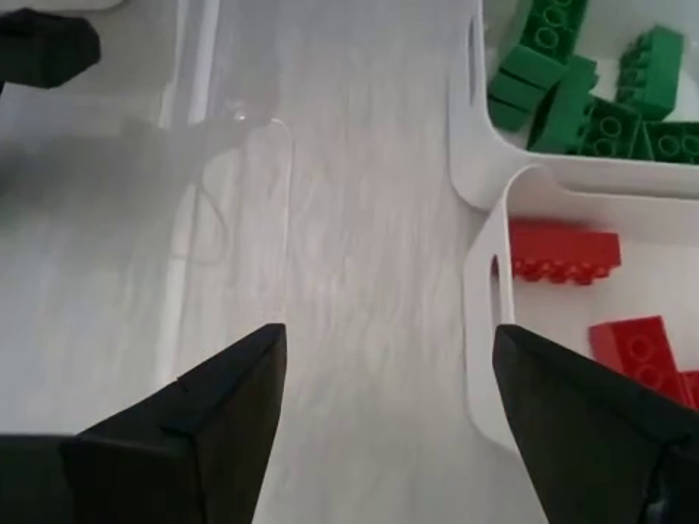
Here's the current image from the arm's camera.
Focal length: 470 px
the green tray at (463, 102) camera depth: 27.8 centimeters
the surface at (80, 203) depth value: 28.5 centimeters
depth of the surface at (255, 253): 28.6 centimeters
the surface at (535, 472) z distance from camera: 8.8 centimeters
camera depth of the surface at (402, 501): 25.2 centimeters
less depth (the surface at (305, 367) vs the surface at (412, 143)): The surface at (305, 367)
